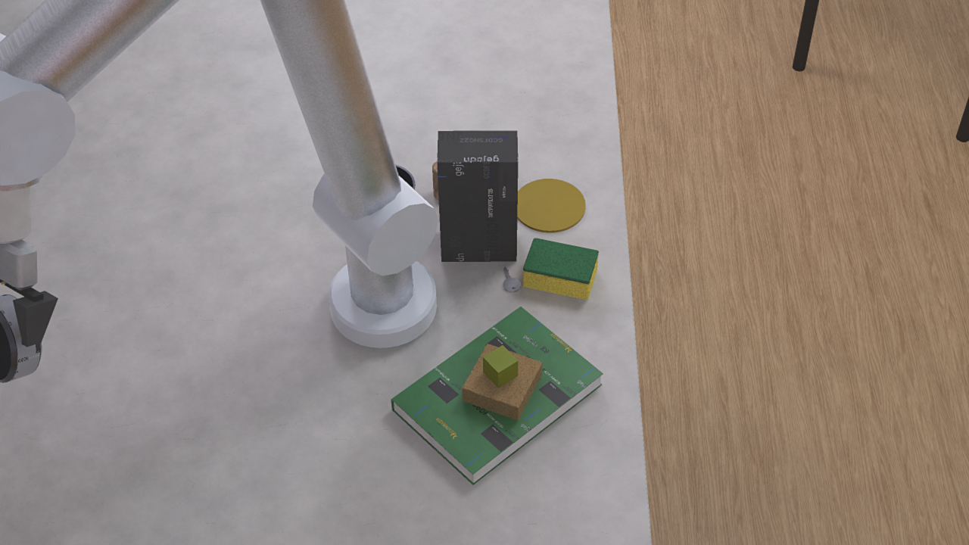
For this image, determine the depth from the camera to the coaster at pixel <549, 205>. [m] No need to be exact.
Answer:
approximately 2.0 meters
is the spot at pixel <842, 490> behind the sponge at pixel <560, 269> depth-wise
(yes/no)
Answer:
yes
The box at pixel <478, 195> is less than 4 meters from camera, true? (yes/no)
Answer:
yes
